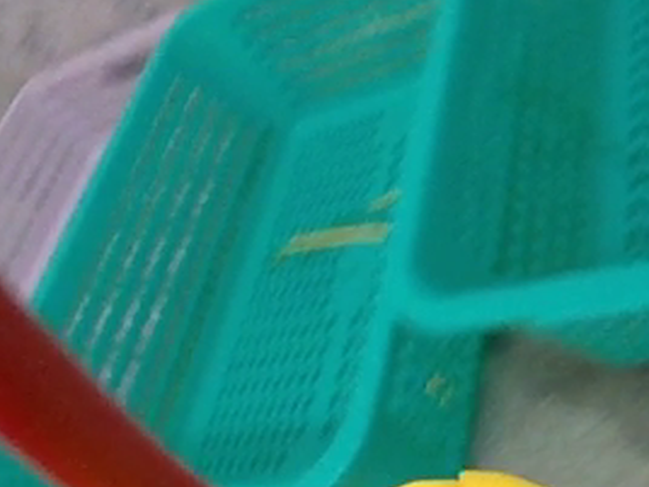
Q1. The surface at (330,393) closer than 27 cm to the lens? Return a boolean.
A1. false

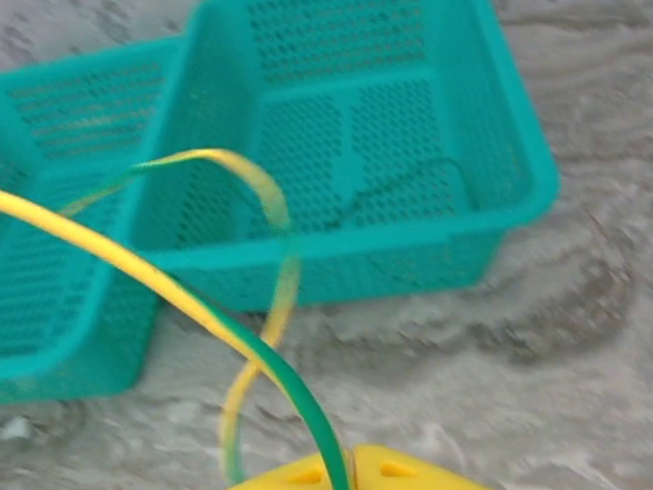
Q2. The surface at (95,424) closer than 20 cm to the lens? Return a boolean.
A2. false

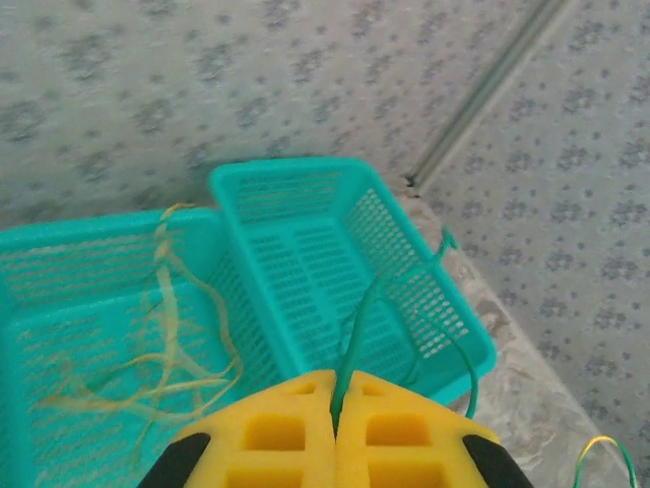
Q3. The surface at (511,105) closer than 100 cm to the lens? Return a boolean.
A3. true

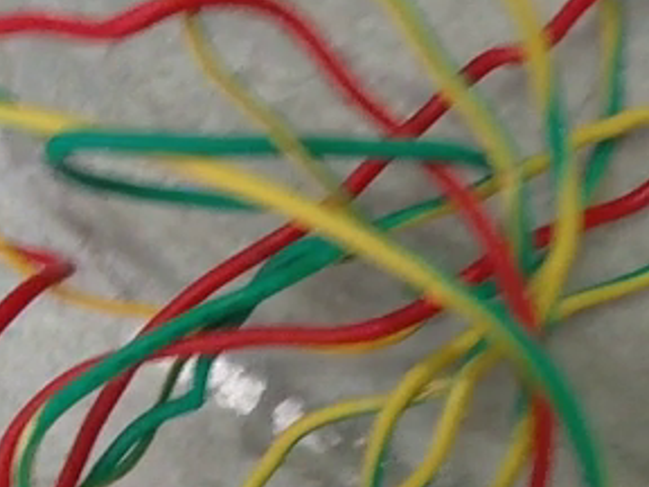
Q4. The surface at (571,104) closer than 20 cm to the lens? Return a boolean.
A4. true

